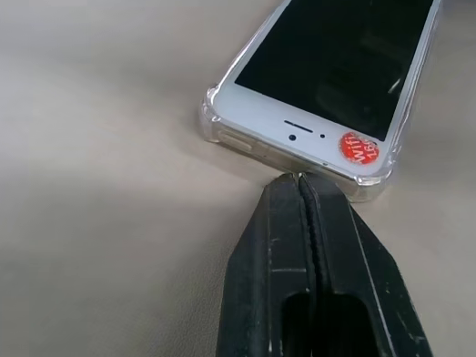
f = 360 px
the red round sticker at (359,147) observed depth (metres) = 0.106
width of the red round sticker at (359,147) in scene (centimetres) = 1.2
